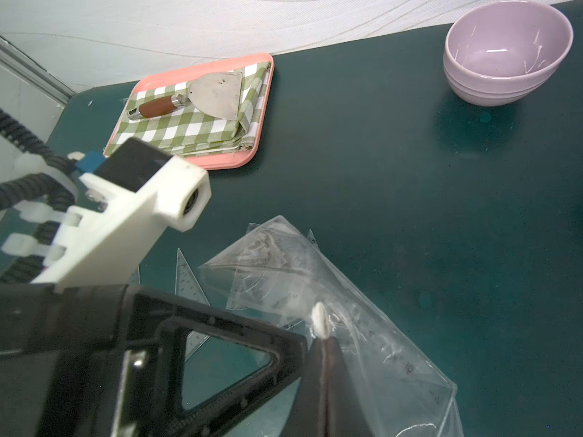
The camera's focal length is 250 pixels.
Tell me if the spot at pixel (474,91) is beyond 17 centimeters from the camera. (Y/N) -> Y
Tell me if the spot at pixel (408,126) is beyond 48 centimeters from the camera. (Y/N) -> N
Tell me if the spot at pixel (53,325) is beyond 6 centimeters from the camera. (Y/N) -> Y
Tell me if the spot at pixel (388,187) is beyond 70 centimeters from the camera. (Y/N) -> N
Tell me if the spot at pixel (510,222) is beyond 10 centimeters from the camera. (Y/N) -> Y
